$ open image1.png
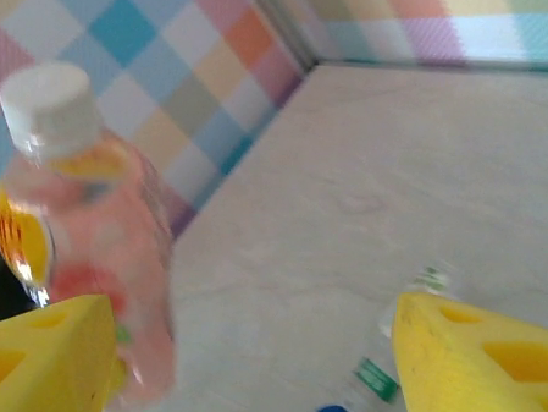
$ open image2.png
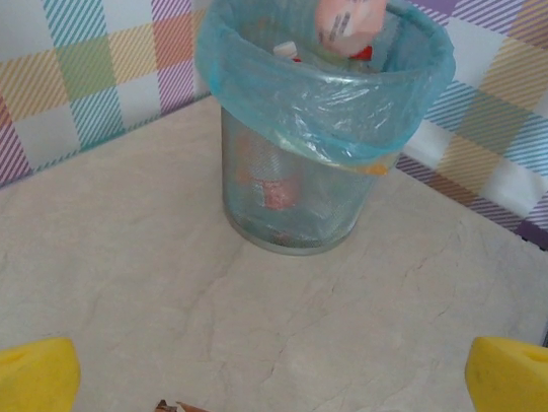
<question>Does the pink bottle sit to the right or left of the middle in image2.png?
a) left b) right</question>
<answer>b)</answer>
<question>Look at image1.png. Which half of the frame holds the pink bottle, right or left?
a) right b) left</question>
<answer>b)</answer>
